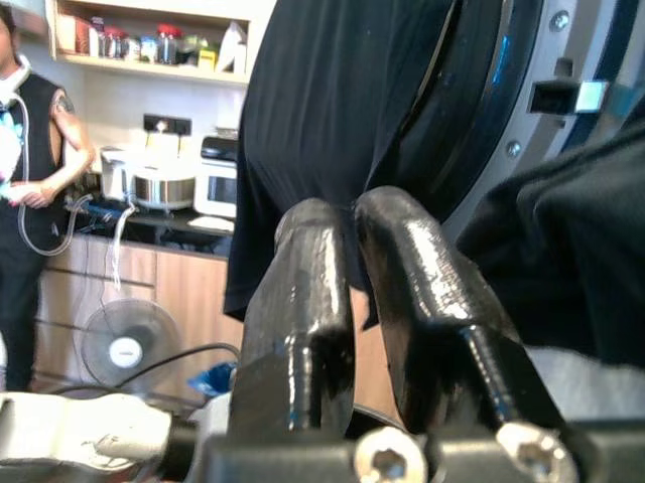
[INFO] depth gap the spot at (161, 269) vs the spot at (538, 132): 124 centimetres.
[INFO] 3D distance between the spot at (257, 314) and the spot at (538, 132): 24 centimetres.
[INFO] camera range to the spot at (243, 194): 54 centimetres.
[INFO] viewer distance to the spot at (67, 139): 141 centimetres.
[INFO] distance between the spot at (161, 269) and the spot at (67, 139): 56 centimetres.
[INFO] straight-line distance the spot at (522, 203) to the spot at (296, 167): 27 centimetres.
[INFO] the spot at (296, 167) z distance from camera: 39 centimetres.
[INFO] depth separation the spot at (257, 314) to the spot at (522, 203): 8 centimetres.
